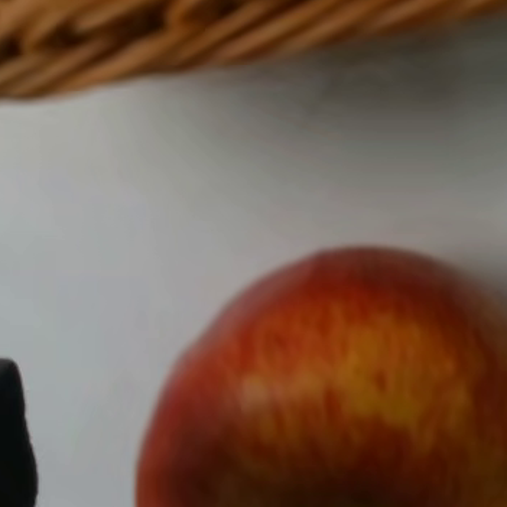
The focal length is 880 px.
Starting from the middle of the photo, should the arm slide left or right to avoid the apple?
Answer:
left
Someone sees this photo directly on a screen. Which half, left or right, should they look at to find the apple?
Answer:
right
